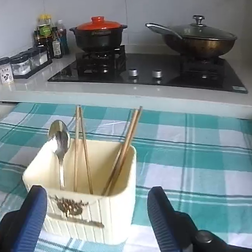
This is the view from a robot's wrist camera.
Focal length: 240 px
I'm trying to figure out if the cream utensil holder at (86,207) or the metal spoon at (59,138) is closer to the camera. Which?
The cream utensil holder
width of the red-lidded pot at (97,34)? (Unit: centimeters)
~20.4cm
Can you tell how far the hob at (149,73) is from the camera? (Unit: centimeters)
~88.6cm
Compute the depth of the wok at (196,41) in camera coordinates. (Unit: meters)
~0.739m
